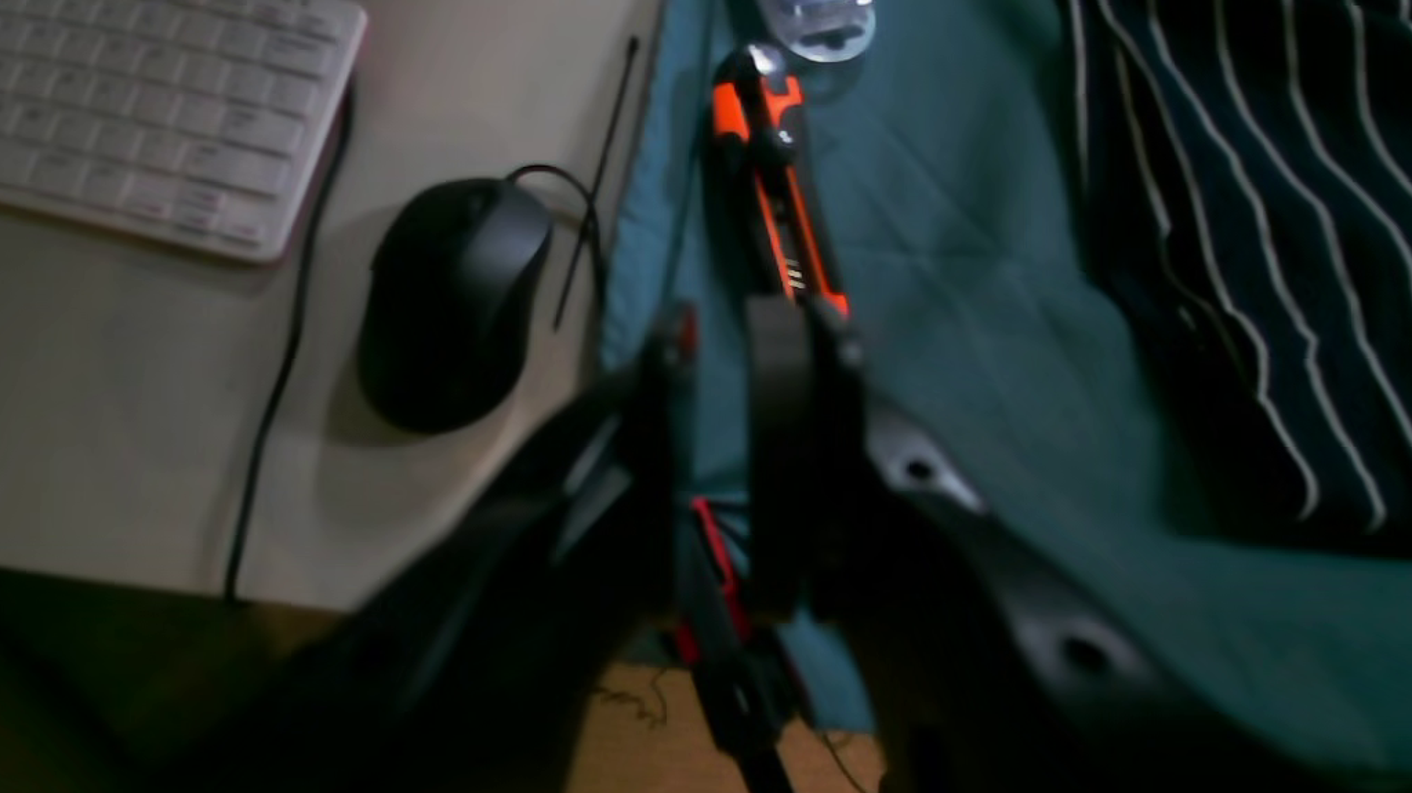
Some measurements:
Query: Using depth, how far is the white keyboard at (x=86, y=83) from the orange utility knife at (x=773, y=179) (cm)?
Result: 29.9 cm
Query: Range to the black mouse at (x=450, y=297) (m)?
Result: 0.276 m
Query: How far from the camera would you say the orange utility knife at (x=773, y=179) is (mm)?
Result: 313 mm
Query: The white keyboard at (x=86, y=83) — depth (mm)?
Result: 317 mm
